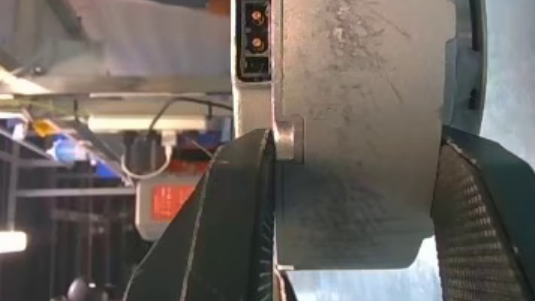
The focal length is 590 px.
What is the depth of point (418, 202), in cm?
9.5
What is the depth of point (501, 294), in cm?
6.8
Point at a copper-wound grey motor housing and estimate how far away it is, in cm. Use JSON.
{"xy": [360, 20], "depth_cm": 9.2}
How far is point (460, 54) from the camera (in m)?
0.110
